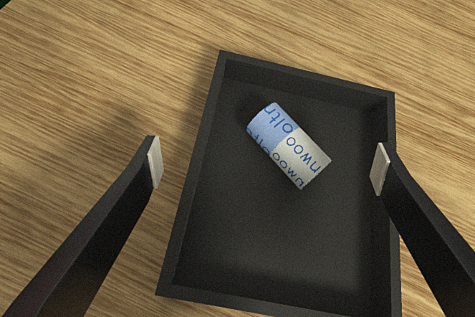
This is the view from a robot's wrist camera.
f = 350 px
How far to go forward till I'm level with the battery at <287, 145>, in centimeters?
approx. 2.8 centimeters
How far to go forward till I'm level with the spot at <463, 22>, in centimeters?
approx. 19.0 centimeters
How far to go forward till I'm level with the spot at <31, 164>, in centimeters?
approx. 1.7 centimeters
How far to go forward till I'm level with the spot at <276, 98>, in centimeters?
approx. 8.0 centimeters
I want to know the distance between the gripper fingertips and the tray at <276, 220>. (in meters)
approx. 0.055 meters
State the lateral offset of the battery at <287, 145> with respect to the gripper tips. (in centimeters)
1.2 centimeters to the right
